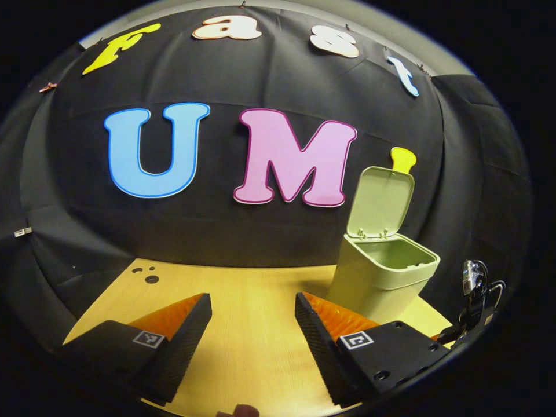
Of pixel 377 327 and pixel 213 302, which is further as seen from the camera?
pixel 213 302

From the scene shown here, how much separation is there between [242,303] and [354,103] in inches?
31.40

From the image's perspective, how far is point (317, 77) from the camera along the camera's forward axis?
43.5 cm

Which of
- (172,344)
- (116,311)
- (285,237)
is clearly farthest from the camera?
(285,237)

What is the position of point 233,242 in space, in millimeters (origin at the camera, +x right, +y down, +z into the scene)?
(-143, 126, 582)

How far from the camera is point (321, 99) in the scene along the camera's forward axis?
1.528ft

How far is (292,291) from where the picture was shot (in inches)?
22.25

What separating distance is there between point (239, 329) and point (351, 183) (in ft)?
1.945

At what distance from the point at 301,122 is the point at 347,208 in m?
0.350

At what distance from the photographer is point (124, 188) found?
0.413 metres

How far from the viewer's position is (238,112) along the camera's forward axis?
435 millimetres

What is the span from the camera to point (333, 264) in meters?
0.699

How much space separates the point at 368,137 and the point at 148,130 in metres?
0.688

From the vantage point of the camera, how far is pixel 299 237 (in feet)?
2.046

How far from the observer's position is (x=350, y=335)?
0.228 ft

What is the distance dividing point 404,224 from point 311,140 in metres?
0.604

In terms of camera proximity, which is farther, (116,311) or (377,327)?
(116,311)

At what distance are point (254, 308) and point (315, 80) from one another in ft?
2.628

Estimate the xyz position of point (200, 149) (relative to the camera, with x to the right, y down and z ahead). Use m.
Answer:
(-0.207, -0.186, 0.448)

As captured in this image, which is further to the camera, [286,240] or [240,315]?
[286,240]

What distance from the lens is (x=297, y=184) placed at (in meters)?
0.544

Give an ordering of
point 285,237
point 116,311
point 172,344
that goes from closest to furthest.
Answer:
point 172,344
point 116,311
point 285,237

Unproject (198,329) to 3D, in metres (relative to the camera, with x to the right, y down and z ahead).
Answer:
(-0.052, 0.096, 0.094)
